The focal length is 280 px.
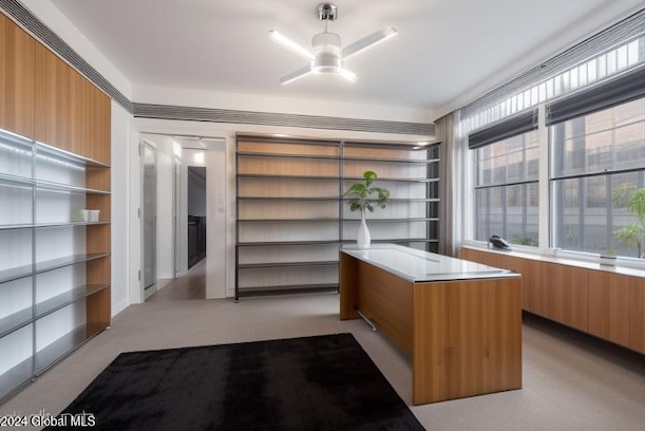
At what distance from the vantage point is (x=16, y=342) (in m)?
2.11

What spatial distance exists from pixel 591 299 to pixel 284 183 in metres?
3.66

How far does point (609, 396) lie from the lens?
1822 mm

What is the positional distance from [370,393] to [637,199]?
8.81ft

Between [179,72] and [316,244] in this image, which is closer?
[179,72]

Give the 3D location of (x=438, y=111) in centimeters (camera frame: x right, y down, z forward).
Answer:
(197, -176, 480)

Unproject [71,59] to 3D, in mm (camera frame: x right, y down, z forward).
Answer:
(-2249, -1394, 2562)

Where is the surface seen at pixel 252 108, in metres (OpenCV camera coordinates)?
(-1.03, -1.58, 4.20)

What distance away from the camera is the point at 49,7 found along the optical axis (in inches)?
91.3

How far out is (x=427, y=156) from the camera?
4862mm

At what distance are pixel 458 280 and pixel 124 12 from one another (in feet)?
11.1

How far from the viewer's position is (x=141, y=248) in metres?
3.94

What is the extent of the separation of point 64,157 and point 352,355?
308 centimetres

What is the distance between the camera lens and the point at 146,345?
257 cm

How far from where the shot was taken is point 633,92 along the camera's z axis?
7.77 ft

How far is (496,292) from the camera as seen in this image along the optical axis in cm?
182

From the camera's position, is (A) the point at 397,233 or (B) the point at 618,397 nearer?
(B) the point at 618,397

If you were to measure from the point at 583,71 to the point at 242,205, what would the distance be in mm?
4207

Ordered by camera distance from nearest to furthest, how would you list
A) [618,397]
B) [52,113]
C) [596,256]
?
[618,397] → [52,113] → [596,256]

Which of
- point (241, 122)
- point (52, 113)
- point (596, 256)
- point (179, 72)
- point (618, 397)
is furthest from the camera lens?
point (241, 122)

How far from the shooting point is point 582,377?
2.04 metres

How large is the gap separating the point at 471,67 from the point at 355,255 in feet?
8.78

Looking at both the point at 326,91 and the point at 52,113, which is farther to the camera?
the point at 326,91
